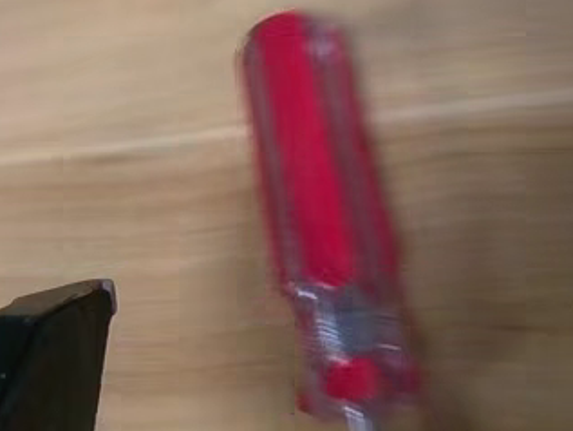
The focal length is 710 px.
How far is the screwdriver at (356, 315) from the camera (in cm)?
13.9
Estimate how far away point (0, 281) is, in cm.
17.0
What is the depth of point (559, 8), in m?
0.155
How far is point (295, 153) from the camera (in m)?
0.140
